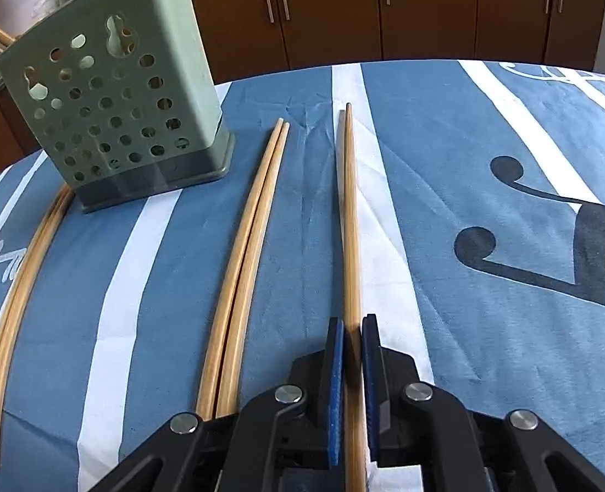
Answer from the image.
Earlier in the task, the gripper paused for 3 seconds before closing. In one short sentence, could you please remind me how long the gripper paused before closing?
The gripper paused for 3 seconds before closing.

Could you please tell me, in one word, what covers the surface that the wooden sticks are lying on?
Tablecloth

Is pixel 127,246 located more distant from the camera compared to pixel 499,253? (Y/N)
Y

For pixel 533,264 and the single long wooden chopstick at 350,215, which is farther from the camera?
The single long wooden chopstick at 350,215

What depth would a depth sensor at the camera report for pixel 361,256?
6 inches

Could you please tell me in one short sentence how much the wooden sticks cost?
I can't tell the price of the sticks from this photo.

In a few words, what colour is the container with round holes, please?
Muted grey-green

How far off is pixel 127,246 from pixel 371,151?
6 inches

